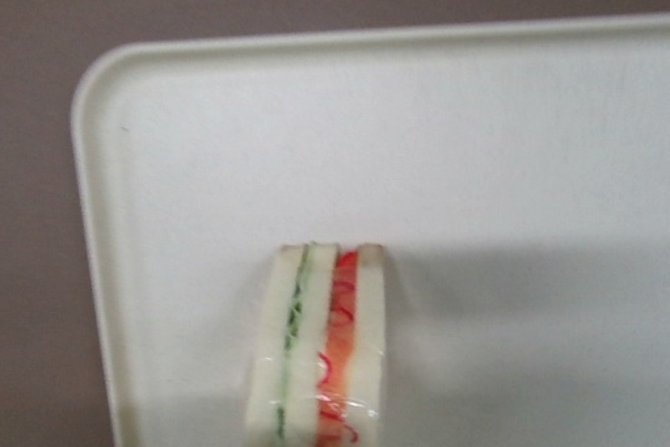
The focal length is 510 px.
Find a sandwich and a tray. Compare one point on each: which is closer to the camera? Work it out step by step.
Sandwich: at (316, 408), depth ≈ 16.4 cm
Tray: at (564, 171), depth ≈ 21.7 cm
Depths: 16.4 < 21.7
Closer to the camera: sandwich
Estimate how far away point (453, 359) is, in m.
0.238
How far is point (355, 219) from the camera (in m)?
0.227
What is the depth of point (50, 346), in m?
0.255
